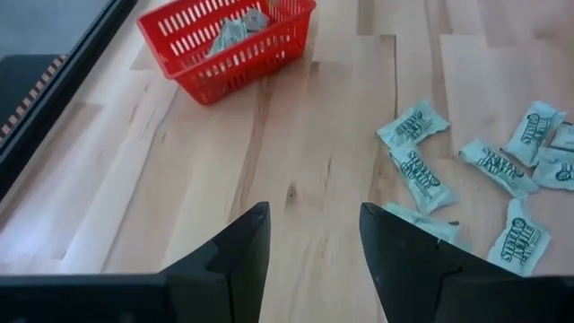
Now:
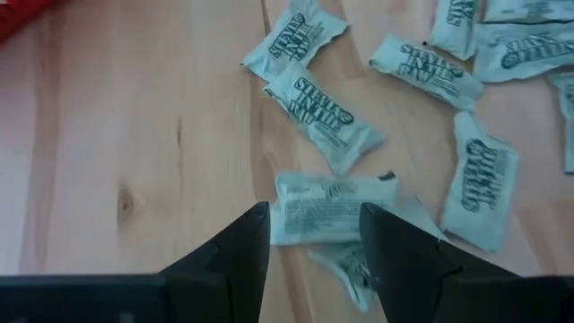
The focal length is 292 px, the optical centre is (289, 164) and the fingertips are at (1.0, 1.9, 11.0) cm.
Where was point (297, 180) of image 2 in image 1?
[396, 208]
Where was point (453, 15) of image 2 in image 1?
[526, 137]
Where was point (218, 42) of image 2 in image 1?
[363, 116]
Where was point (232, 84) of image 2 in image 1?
[366, 143]
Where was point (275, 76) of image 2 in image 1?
[396, 146]
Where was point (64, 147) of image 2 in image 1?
[263, 154]
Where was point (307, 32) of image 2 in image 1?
[421, 124]
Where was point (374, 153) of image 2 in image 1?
[448, 208]
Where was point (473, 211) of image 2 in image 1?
[507, 260]
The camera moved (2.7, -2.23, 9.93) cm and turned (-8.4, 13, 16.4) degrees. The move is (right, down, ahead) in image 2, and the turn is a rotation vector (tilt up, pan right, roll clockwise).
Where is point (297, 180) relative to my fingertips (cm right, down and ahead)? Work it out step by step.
Same point in image 1: (396, 208)
Lens distortion: small
Corrected for the turn = (396, 208) rotated by (8.4, -13, -16.4) degrees = (327, 143)
Disparity in y = 143 - 180 = -37 px
Pixels from centre = 143 - 164 = -21 px
Depth = (focal length × move down - pixels from centre × move ahead) / disparity = (292 × (-2.23) - (-21) × 9.93) / (-37) = (-651.16 - (-208.53)) / (-37) = -442.63 / (-37) = 12.0 cm
Right of the camera = (x - centre x) × depth / focal length = (297 - 289) × 12.0 / 292 = 0.3 cm
Down from the camera = (y - centre y) × depth / focal length = (180 - 164) × 12.0 / 292 = 0.7 cm
From the fingertips = (right, down, depth) - fingertips = (0.3, 0.7, 12.0) - (1.0, 1.9, 11.0) = (-0.7, -1.2, 1.0) cm
Is that point where the fingertips would close? maybe
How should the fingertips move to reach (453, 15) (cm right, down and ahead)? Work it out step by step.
Same point in image 1: (526, 137)
Lens distortion: small
Corrected for the turn = (526, 137) rotated by (8.4, -13, -16.4) degrees = (418, 49)
Disparity in x = 418 - 453 = -35 px
Pixels from centre = 418 - 289 = 129 px
Depth = (focal length × move right - pixels from centre × move ahead) / disparity = (292 × 2.7 - 129 × 9.93) / (-35) = (788.4 - 1280.97) / (-35) = -492.57 / (-35) = 14.1 cm
Right of the camera = (x - centre x) × depth / focal length = (453 - 289) × 14.1 / 292 = 7.9 cm
Down from the camera = (y - centre y) × depth / focal length = (15 - 164) × 14.1 / 292 = -7.2 cm
From the fingertips = (right, down, depth) - fingertips = (7.9, -7.2, 14.1) - (1.0, 1.9, 11.0) = (6.9, -9.1, 3.1) cm
Is that point where the fingertips would close? no
